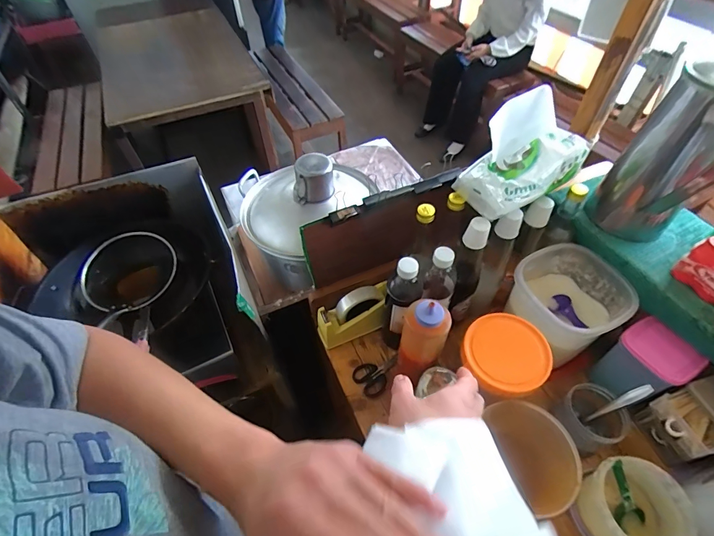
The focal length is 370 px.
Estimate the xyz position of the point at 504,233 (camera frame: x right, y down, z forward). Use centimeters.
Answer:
(24.4, -5.7, 61.9)

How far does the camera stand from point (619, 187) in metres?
0.62

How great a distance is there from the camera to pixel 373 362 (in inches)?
28.87

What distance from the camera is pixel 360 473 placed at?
9.82 inches

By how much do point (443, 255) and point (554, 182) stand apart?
8.16 inches

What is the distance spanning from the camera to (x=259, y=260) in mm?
1012

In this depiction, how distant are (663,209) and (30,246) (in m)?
1.19

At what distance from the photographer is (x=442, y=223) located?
0.67 meters

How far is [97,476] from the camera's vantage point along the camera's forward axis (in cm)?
23.7

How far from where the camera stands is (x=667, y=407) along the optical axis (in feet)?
1.85

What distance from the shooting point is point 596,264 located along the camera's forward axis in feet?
2.11

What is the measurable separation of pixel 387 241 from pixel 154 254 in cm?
56.0

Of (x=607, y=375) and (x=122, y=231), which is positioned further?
(x=122, y=231)

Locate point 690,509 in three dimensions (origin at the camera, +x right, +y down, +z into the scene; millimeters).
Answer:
(442, 319, 496)

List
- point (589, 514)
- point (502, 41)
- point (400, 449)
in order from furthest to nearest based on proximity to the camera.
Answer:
point (502, 41) → point (589, 514) → point (400, 449)

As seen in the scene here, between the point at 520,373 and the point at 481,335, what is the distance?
0.07 meters

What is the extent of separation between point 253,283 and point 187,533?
924mm

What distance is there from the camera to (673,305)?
55.7cm

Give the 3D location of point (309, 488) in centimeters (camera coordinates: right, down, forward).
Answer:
(-2.9, 13.2, 22.4)

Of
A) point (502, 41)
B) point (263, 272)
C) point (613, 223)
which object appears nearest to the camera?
point (613, 223)

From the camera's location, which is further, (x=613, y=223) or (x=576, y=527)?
(x=613, y=223)

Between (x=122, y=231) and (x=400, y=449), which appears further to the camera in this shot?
(x=122, y=231)

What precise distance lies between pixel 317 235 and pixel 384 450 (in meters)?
0.41
